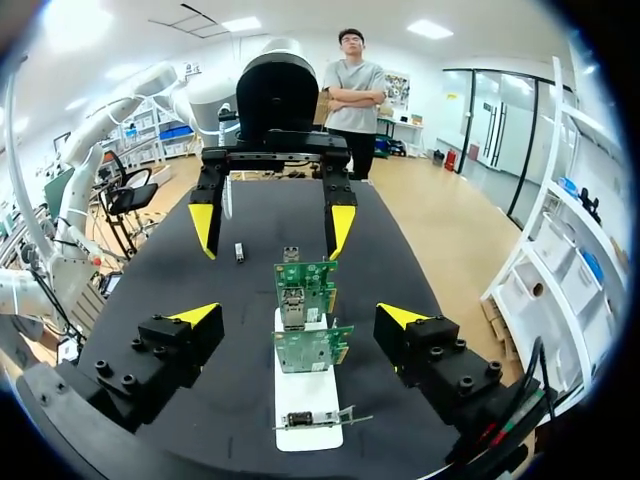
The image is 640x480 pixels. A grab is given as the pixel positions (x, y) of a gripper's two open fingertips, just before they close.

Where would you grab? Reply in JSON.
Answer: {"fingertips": [[263, 348], [359, 338]]}

